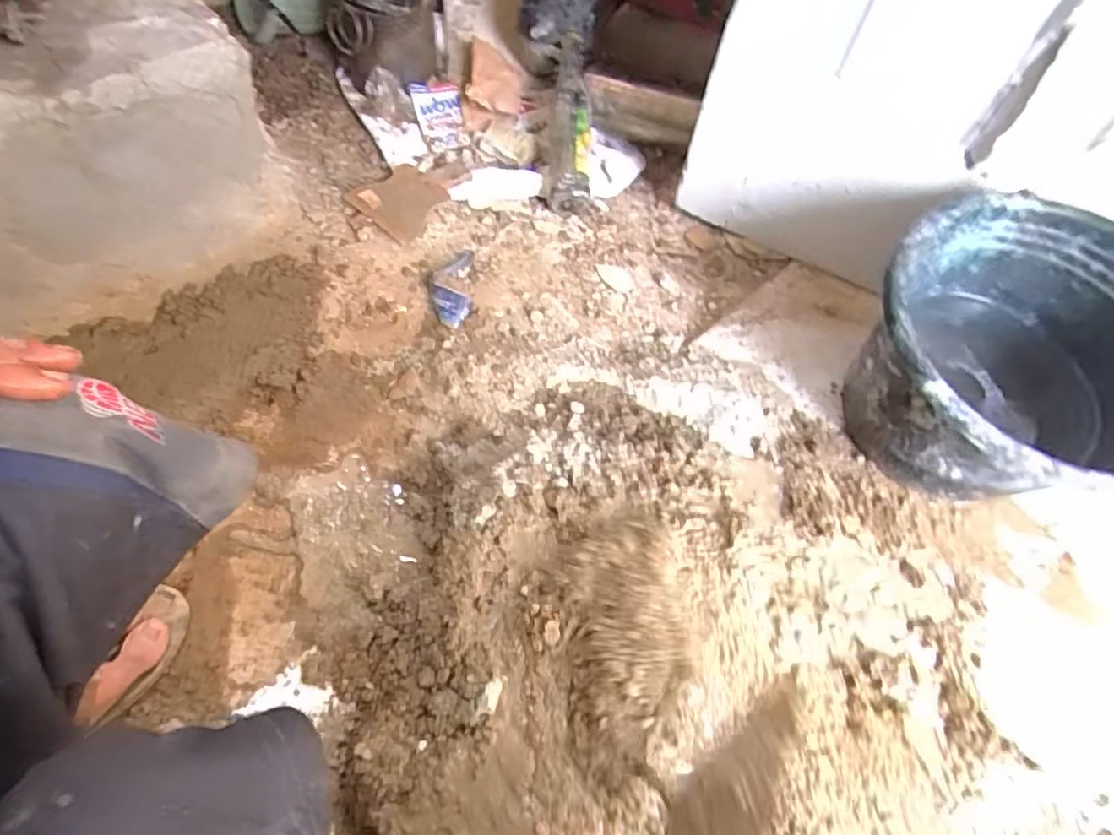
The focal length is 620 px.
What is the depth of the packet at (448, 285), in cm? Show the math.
Edges: (458, 253), (456, 329)
Physical span ≈ 9.6 cm
Span in pixels = √((458 − 456)² + (329 − 253)²) = 76 px
Distance from the camera = focal length × physical span / span in pixels = 620 × 9.6 / 76 = 78.3 cm
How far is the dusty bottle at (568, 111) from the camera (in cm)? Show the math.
Edges: (571, 33), (566, 210)
Physical span ≈ 25.3 cm
Span in pixels = √((571 − 566)² + (210 − 33)²) = 177 px
Distance from the camera = focal length × physical span / span in pixels = 620 × 25.3 / 177 = 88.6 cm
